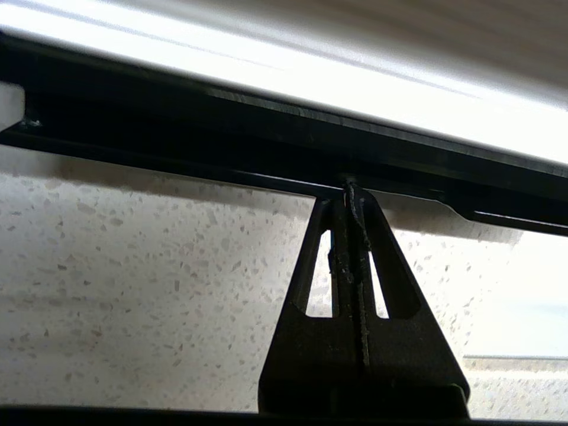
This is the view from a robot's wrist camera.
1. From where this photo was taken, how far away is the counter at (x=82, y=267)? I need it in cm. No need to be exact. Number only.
17
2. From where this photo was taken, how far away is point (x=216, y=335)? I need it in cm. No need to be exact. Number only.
20
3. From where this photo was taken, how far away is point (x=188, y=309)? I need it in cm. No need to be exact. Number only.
19
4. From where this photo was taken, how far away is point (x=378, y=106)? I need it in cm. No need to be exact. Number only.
9
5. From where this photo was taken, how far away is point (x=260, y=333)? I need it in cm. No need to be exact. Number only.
20
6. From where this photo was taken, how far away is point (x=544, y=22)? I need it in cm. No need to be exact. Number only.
10
